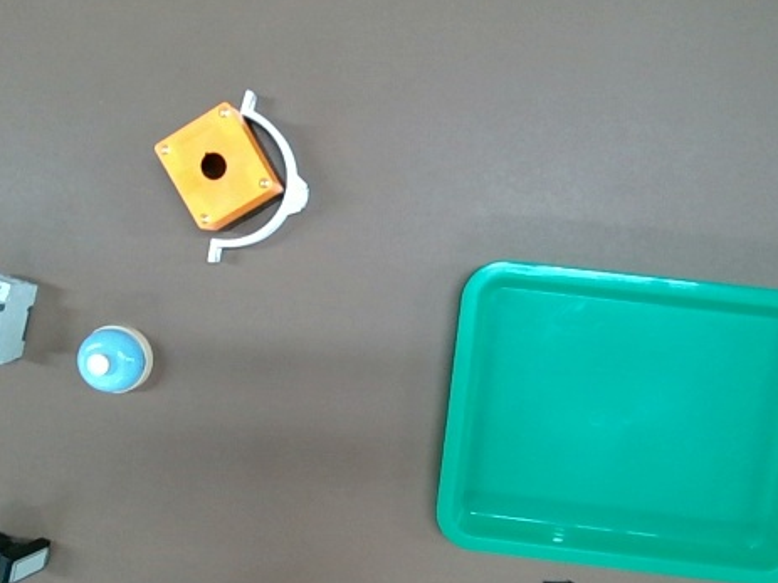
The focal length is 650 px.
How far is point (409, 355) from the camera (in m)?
0.597
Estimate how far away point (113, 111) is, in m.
0.581
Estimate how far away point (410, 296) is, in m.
0.589
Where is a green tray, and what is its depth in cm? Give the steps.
Location: (642, 422)
Endpoints: (627, 569), (661, 278)
Size in the image = sqrt((661 - 627)**2 + (569 - 278)**2) = 293 px
Physical size ~ 26.1 cm
Distance = focal length * physical size / size in the image = 650 * 26.1 / 293 = 57.9 cm
